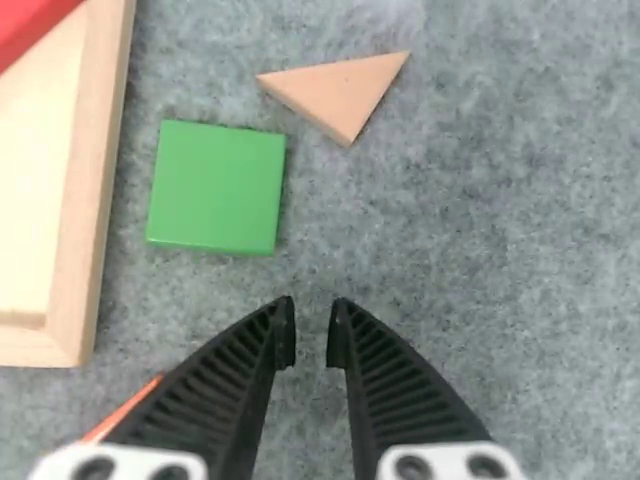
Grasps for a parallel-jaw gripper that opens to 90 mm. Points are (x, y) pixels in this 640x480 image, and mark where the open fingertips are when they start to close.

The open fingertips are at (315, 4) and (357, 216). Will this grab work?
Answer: Yes

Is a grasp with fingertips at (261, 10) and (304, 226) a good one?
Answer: No

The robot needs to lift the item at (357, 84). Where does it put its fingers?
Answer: [[325, 33], [360, 183]]

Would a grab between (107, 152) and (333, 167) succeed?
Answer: No

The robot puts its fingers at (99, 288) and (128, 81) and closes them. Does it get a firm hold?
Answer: No

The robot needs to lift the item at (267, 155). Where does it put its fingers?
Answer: [[222, 84], [224, 306]]

